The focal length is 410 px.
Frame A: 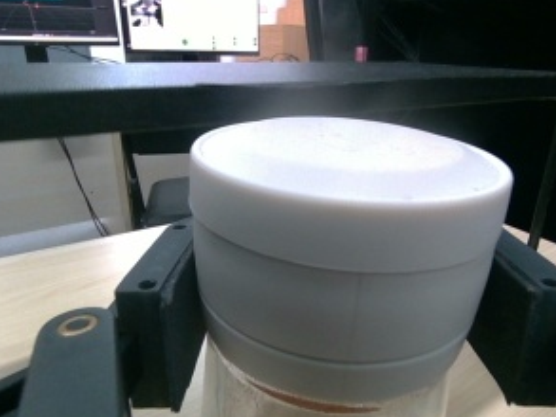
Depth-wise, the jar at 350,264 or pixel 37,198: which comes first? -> The jar at 350,264
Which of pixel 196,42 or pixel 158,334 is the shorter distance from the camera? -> Pixel 158,334
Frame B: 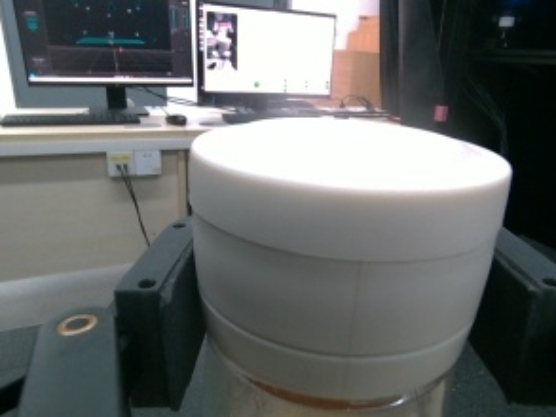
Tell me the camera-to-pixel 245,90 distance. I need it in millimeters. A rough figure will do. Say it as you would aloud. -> One thousand seven hundred eighty-two millimetres
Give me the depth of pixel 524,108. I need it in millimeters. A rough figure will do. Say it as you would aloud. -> One thousand three hundred seventy-one millimetres
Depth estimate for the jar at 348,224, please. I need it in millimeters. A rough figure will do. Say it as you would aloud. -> Fifty-seven millimetres
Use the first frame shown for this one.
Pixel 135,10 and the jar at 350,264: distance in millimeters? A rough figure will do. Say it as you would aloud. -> One thousand nine hundred six millimetres
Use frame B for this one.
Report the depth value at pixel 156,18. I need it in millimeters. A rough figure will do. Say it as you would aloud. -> One thousand six hundred sixteen millimetres
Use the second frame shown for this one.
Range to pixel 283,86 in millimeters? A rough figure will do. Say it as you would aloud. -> One thousand eight hundred twenty-six millimetres
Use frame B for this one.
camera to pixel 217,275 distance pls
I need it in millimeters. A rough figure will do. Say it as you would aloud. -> Seventy-one millimetres
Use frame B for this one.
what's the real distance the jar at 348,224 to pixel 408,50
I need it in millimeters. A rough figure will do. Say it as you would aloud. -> One thousand five hundred twenty-six millimetres
